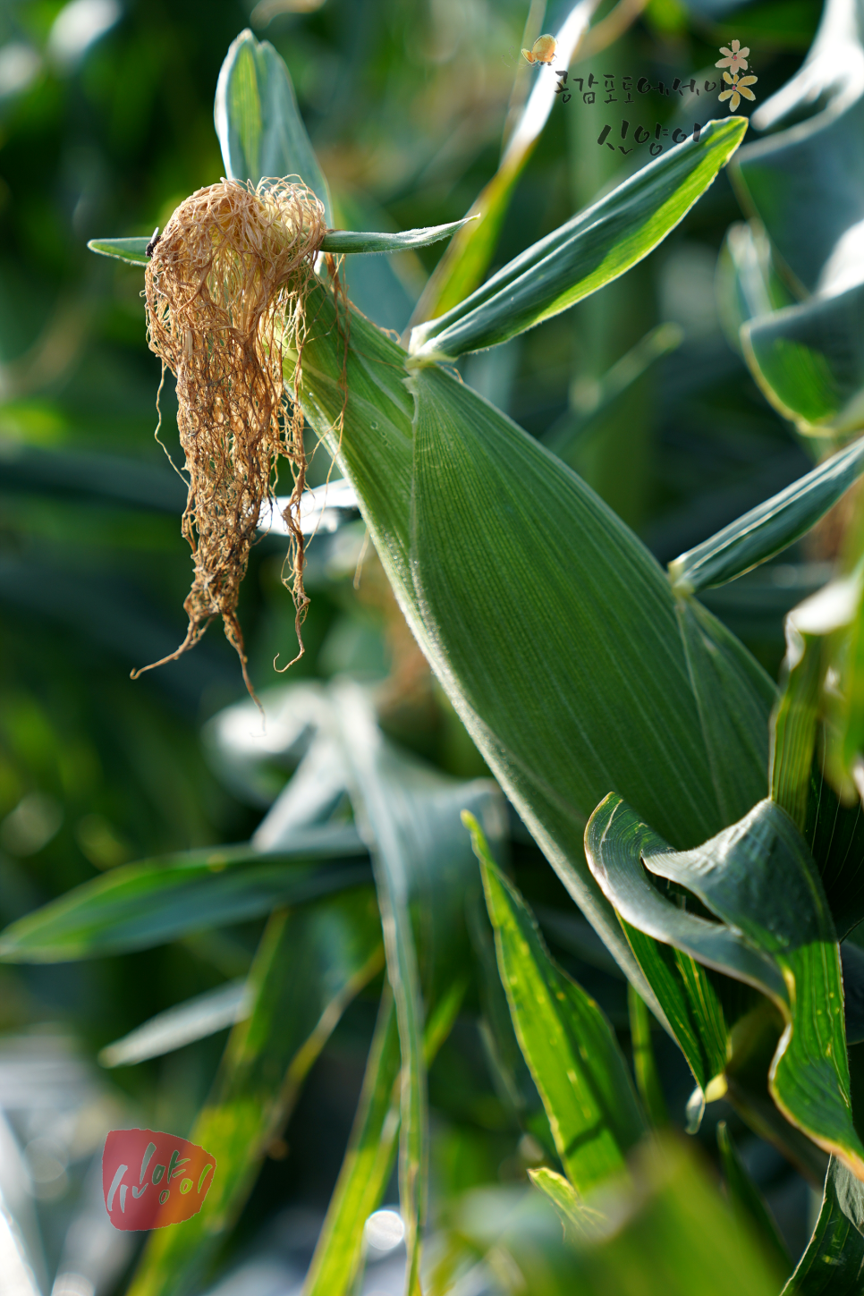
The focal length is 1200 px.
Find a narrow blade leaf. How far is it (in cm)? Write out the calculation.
Position in the image: (563, 1039)
Endpoints: (467, 814), (617, 1172)
Size in pixels = √((617 - 467)² + (1172 - 814)²) = 388 px
Real size ≈ 10.8 cm
Depth = focal length × real size / size in pixels = 1200 × 10.8 / 388 = 33.4 cm
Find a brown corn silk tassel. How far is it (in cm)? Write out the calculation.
Position in the image: (234, 375)
Endpoints: (239, 184), (246, 686)
Size in pixels = √((246 - 239)² + (686 - 184)²) = 502 px
Real size ≈ 12.8 cm
Depth = focal length × real size / size in pixels = 1200 × 12.8 / 502 = 30.6 cm
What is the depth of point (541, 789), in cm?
30.5
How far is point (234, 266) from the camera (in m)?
0.30
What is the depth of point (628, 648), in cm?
30.5
